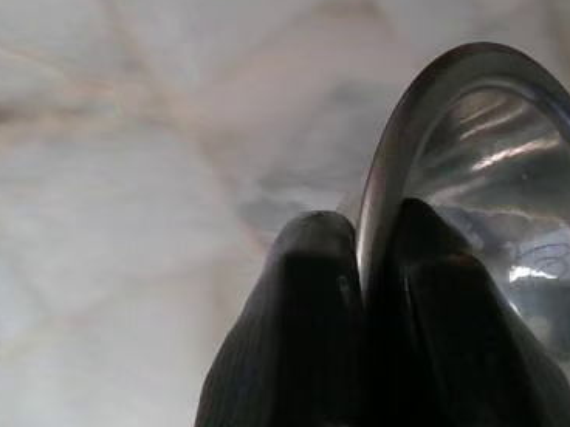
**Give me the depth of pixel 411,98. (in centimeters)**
Close to 10 cm.

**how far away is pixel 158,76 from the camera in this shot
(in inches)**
It's about 30 in away.

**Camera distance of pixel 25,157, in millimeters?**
764 mm or so.

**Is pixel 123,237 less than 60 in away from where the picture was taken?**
yep

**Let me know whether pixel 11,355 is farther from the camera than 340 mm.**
yep

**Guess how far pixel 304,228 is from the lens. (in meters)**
About 0.08 m from the camera.

